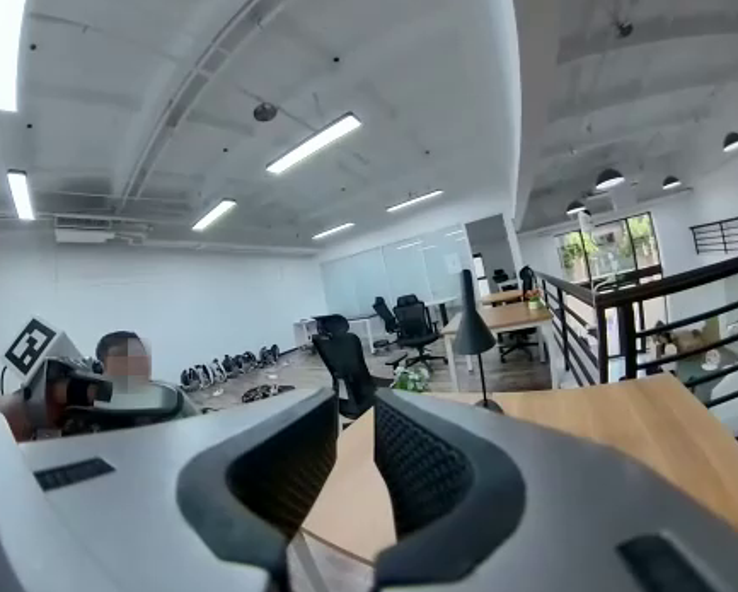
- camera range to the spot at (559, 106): 273.4 cm
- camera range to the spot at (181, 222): 391.5 cm
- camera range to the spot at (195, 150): 276.4 cm
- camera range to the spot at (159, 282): 403.9 cm
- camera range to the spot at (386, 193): 573.7 cm
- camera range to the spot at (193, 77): 145.5 cm
